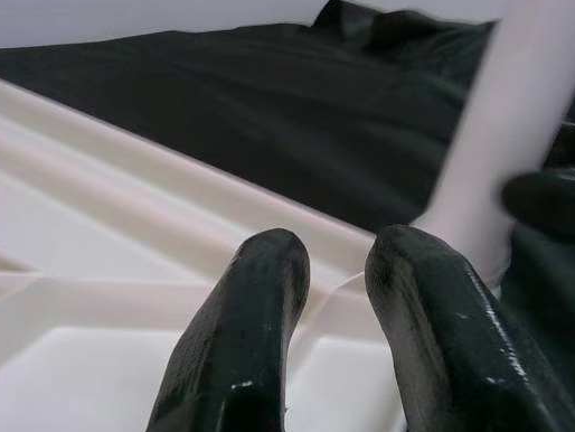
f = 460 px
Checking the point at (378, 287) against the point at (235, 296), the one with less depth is the point at (235, 296).
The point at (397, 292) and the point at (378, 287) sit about 1 centimeter from each other.
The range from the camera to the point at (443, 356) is 6 centimeters.
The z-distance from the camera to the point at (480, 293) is 7 centimeters.
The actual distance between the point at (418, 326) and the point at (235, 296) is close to 3 centimeters.
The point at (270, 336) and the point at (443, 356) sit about 2 centimeters from each other.
